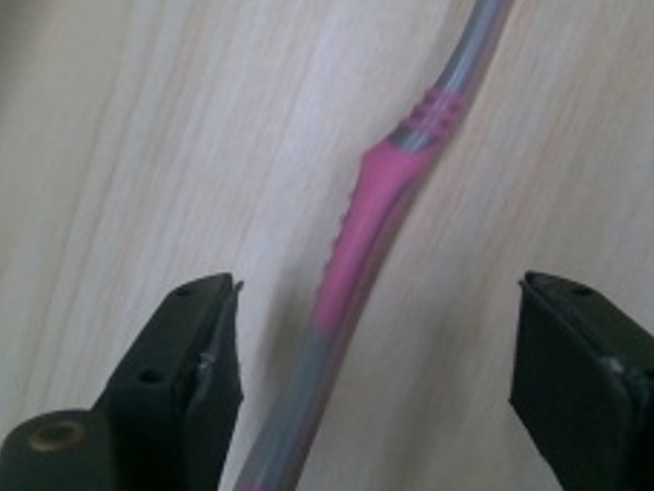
the handle at <362, 225> distance from viewpoint (cm) ... 12.4
